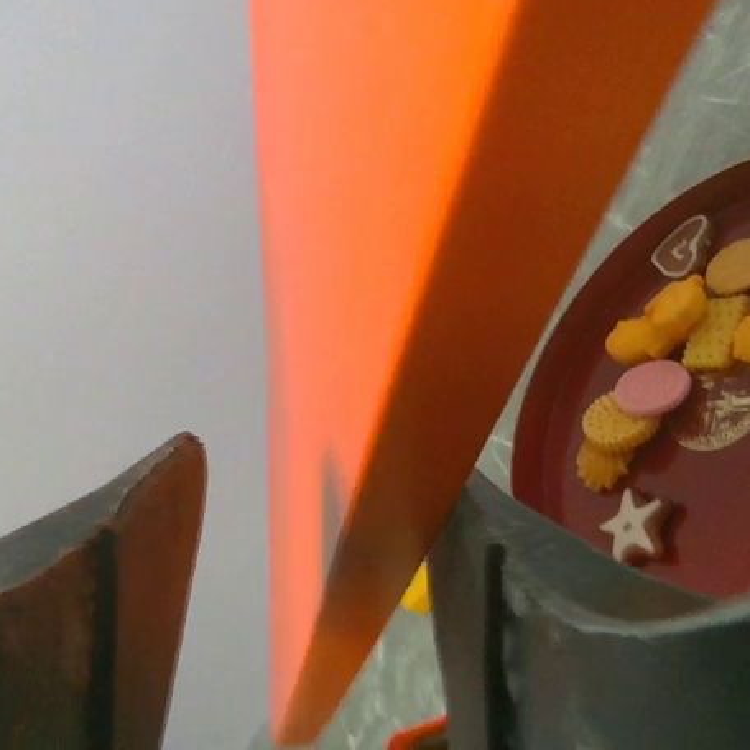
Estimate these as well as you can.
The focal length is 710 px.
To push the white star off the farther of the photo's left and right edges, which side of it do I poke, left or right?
right

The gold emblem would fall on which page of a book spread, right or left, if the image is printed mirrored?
left

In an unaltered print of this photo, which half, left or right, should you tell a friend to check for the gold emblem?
right

